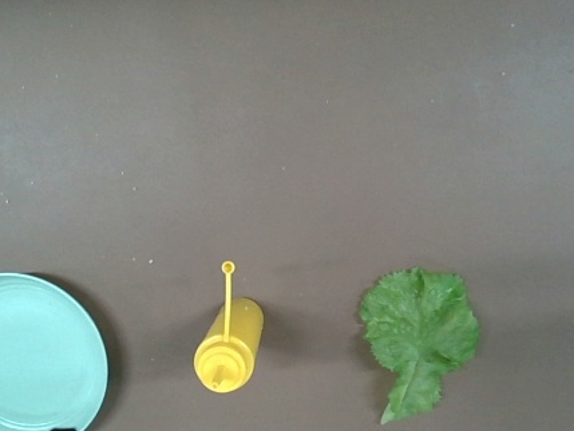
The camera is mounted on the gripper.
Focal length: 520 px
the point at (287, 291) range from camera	538 mm
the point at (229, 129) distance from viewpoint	529 mm
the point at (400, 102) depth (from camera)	525 mm
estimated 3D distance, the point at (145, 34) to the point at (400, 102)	263 mm
